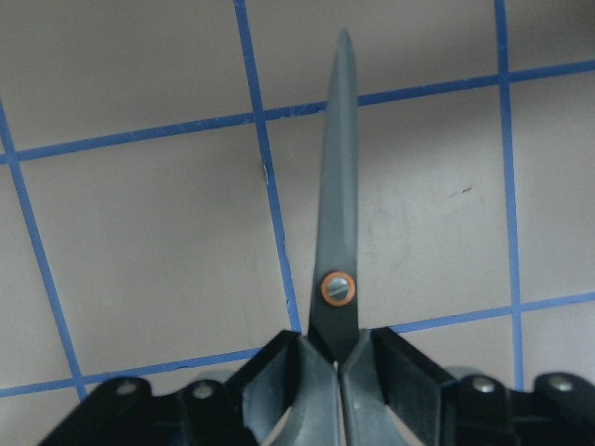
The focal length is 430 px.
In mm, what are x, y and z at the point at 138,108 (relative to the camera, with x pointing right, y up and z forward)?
(-155, 109, 411)

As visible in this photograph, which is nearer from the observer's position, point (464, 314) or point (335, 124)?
point (335, 124)

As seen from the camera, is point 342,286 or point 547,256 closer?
point 342,286

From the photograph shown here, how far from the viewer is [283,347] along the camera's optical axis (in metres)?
0.121

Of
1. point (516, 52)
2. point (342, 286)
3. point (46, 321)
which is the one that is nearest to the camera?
point (342, 286)

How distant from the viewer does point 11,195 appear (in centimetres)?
42.1

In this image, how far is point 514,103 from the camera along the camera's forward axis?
42.6cm

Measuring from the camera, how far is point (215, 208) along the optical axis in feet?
1.412

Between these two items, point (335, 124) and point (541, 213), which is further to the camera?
point (541, 213)

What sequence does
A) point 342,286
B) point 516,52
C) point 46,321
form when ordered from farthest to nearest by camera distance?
point 46,321
point 516,52
point 342,286

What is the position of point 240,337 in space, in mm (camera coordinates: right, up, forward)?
(-65, -123, 455)

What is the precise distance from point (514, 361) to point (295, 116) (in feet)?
1.171

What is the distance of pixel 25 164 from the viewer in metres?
0.416

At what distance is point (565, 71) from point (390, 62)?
174 mm

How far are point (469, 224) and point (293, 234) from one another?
0.182m

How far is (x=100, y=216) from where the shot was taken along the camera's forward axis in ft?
1.401

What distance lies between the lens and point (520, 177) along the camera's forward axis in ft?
1.440

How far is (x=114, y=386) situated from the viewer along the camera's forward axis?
3.81 inches

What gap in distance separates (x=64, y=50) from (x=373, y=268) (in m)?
0.365

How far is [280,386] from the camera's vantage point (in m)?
0.119

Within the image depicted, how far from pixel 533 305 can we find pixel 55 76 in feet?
1.756

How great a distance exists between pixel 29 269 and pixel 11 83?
0.182 metres

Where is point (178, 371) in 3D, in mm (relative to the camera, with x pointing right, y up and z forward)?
(-132, -160, 459)
